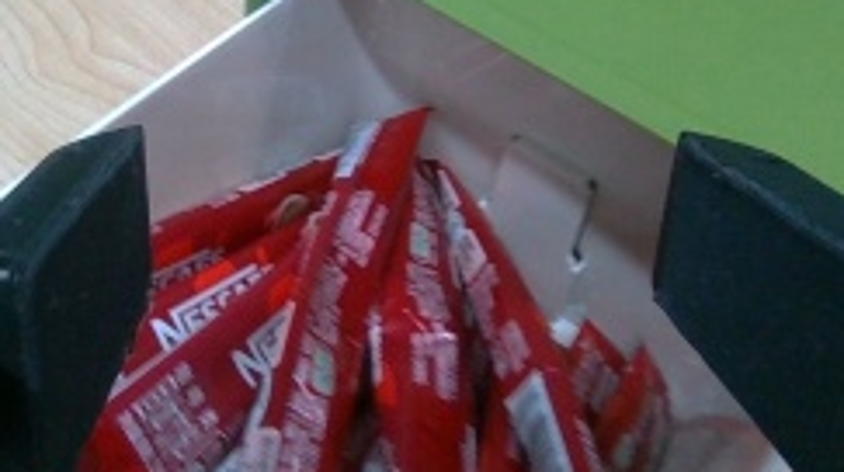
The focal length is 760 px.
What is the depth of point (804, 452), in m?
0.073
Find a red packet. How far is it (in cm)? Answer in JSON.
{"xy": [533, 380], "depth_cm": 14.4}
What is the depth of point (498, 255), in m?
0.186
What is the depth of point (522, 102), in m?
0.193
